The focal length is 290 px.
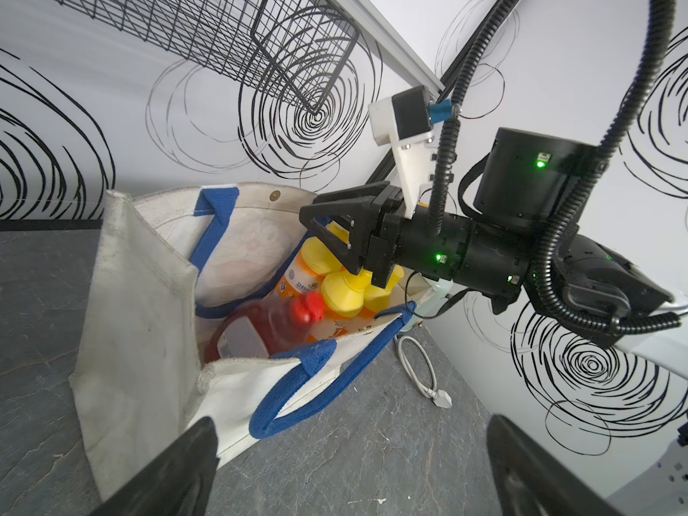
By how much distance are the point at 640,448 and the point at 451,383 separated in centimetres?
38.3

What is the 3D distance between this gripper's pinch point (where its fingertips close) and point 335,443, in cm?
38.4

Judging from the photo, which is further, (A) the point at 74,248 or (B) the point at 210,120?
(B) the point at 210,120

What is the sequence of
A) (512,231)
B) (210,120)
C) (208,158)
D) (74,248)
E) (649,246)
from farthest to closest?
(649,246)
(208,158)
(210,120)
(74,248)
(512,231)

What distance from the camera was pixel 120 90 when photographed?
373mm

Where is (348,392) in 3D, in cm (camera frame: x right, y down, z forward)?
(0.8, 21.7, 49.3)

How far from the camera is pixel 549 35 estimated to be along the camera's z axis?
61.2 centimetres

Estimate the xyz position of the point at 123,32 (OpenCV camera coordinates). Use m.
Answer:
(-0.250, -0.239, 0.336)

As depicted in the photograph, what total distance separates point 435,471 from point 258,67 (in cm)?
68.7

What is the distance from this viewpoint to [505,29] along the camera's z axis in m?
0.659

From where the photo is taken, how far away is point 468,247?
0.234 m

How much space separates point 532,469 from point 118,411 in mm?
329

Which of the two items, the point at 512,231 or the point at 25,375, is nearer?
the point at 512,231

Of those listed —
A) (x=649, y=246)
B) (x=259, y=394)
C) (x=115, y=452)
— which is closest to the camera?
(x=259, y=394)

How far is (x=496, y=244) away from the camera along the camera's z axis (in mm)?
230

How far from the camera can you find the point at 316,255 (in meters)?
0.338

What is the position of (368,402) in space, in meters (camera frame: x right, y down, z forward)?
(0.044, 0.238, 0.504)

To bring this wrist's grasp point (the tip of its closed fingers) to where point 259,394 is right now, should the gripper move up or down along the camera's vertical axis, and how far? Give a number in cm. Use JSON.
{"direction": "down", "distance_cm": 3.6}

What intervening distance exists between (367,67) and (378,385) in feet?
1.901

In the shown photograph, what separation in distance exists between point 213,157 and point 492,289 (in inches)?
19.23

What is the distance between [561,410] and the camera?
65.2cm

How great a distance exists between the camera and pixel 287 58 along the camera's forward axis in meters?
0.466

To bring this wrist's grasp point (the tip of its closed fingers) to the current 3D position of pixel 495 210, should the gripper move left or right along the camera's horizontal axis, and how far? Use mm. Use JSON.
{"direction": "right", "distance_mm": 112}

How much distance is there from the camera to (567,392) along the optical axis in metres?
0.643

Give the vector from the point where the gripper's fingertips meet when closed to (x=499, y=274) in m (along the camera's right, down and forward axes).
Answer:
(0.122, -0.039, 0.134)

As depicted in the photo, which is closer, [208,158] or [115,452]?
[115,452]

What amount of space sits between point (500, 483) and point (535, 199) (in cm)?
17.8
